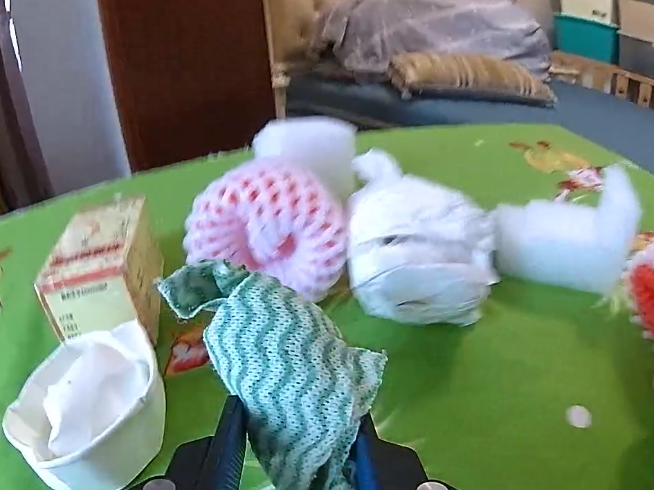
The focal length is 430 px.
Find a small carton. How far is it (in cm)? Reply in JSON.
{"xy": [102, 272], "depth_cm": 18.8}
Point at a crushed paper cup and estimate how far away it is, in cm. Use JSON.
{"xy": [92, 410], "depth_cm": 14.7}
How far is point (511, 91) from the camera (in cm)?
114.5
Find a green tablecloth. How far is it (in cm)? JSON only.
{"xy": [486, 403], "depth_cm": 17.2}
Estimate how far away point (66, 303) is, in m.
0.190
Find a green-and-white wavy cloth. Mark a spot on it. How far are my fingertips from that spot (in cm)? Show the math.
Where the fingertips would meet: at (294, 418), depth ≈ 13.1 cm
Green-and-white wavy cloth: at (286, 362), depth ≈ 11.0 cm
Ahead = object depth − fingertip depth = 11.0 − 13.1 = -2.1 cm
Right of the fingertips ≈ -0.2 cm
Down from the fingertips ≈ -2.1 cm
Distance = √(ahead² + right² + down²) = √((-2.1)² + (-0.2)² + (-2.1)²) = 3.0 cm
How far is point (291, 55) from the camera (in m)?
1.720
